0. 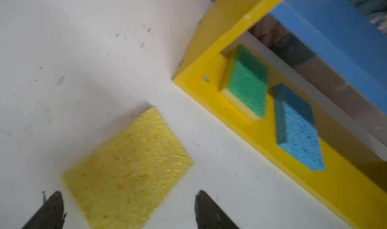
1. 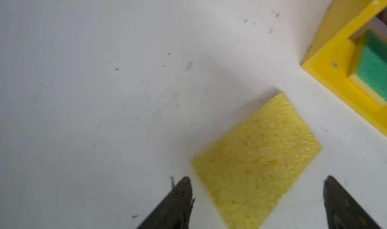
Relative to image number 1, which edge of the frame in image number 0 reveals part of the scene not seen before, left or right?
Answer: right
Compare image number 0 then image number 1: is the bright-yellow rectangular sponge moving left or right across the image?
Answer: right
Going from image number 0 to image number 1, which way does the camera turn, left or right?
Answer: left
